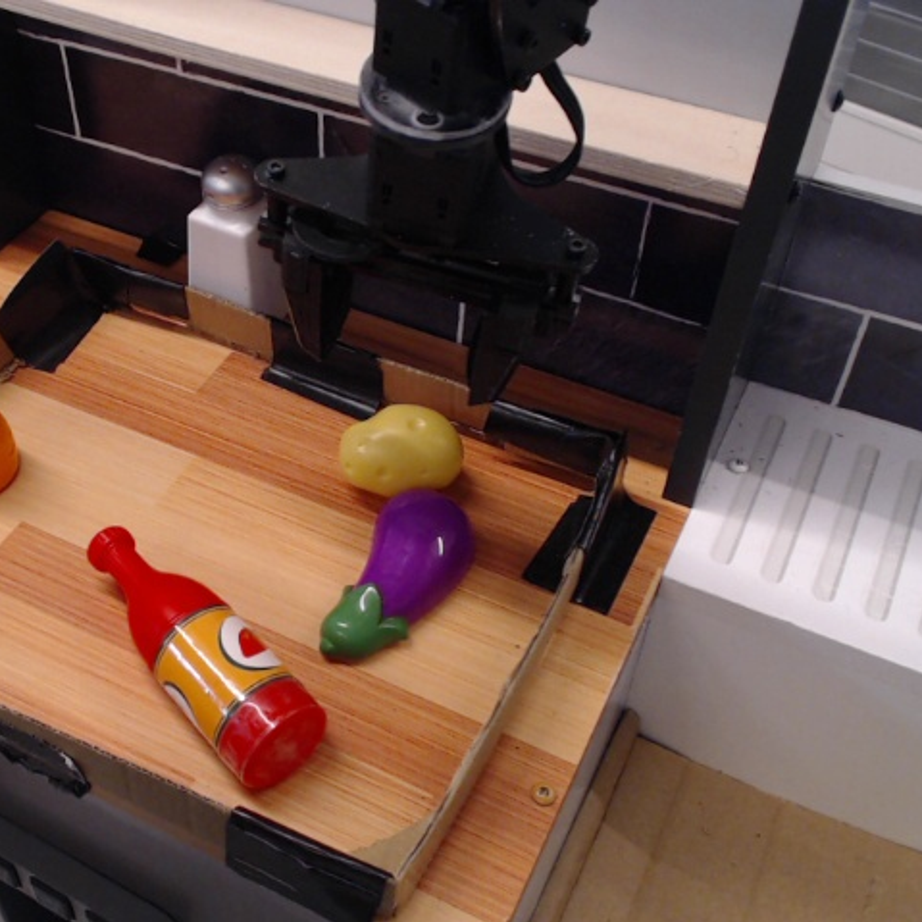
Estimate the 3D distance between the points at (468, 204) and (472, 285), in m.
0.035
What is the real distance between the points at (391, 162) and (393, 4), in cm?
4.5
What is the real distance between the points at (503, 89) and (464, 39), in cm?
3.1
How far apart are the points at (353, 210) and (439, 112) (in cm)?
5.4
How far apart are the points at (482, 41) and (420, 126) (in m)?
0.026
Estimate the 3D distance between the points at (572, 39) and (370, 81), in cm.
5.2
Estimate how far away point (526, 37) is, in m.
0.275
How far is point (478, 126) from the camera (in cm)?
29.3
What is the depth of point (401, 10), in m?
0.279
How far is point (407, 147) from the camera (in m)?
0.308
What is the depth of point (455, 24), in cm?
26.9
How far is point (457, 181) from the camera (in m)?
0.311
